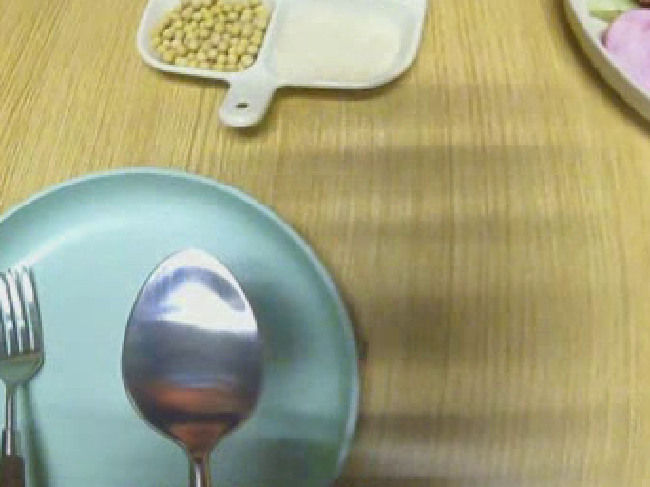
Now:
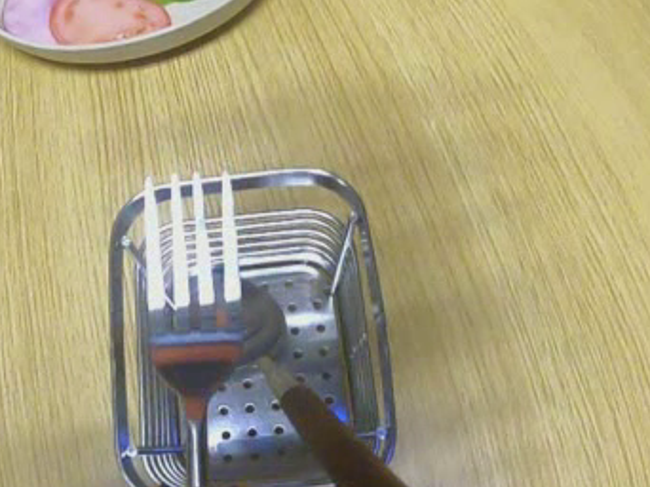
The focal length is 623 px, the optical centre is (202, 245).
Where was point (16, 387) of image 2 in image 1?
out of view
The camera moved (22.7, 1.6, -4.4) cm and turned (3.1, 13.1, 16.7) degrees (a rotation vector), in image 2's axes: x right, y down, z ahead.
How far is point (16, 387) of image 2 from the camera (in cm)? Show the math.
Match in image 1: out of view, so can't triangulate
Estimated depth ≈ 27.1 cm
